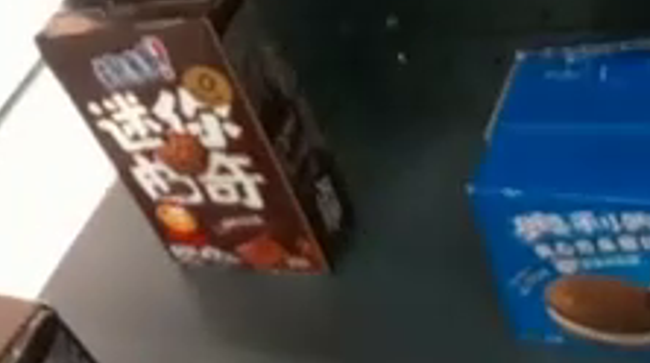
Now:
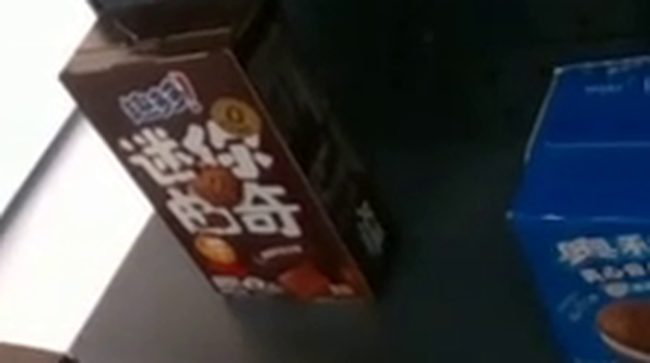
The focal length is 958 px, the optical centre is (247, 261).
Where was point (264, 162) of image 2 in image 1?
[233, 132]
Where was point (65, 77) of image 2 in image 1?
[40, 39]
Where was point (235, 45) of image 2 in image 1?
[212, 14]
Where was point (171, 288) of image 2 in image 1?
[130, 255]
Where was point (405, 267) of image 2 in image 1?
[359, 244]
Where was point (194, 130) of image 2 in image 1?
[165, 97]
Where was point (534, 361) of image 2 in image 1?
[482, 335]
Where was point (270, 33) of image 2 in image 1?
[244, 6]
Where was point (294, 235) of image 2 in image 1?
[255, 206]
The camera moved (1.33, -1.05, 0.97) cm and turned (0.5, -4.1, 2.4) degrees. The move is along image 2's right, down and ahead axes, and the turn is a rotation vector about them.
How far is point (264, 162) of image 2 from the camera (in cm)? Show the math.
In image 1: (233, 132)
Lens distortion: small
With the camera's turn undone = (233, 132) rotated by (-0.5, 4.1, -2.4) degrees = (296, 140)
Shift in x = 296 − 264 = 32 px
Pixels from centre = 296 − 247 = 49 px
Depth = (focal length × move right − pixels from centre × move ahead) ÷ shift = (958 × 1.33 − 49 × 0.97) ÷ 32 = (1274.14 − 47.53) ÷ 32 = 1226.61 ÷ 32 = 38.3 cm
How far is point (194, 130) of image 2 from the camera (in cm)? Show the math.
In image 1: (165, 97)
Lens distortion: small
With the camera's turn undone = (165, 97) rotated by (-0.5, 4.1, -2.4) degrees = (227, 108)
Shift in x = 227 − 194 = 33 px
Pixels from centre = 227 − 247 = -20 px
Depth = (focal length × move right − pixels from centre × move ahead) ÷ shift = (958 × 1.33 − (-20) × 0.97) ÷ 33 = (1274.14 − (-19.4)) ÷ 33 = 1293.54 ÷ 33 = 39.2 cm
